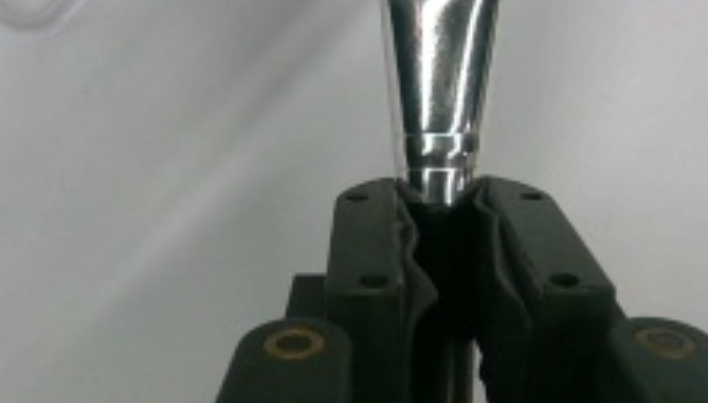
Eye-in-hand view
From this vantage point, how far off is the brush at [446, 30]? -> Around 8.9 centimeters.
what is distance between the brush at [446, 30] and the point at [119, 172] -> Approximately 8.5 centimeters.
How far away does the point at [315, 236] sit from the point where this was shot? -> It's roughly 14.6 centimeters from the lens.
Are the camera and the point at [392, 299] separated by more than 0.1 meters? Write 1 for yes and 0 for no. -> 0
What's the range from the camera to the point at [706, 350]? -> That's 7.1 centimeters.
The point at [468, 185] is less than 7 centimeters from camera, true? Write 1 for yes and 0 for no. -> 0
